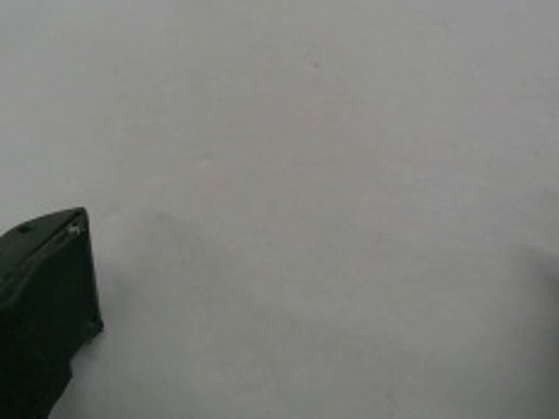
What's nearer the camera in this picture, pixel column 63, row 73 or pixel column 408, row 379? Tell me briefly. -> Should be pixel column 408, row 379.
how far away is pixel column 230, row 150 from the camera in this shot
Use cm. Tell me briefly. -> About 11.4 cm from the camera.
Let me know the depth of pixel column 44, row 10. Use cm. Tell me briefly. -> About 12.9 cm.
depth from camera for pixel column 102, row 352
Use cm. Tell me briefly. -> Close to 9.8 cm.
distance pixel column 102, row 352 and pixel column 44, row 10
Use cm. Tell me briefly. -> I'd say 8.6 cm.
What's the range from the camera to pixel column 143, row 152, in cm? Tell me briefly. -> 11.4 cm.
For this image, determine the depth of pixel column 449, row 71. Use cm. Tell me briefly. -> Roughly 12.2 cm.
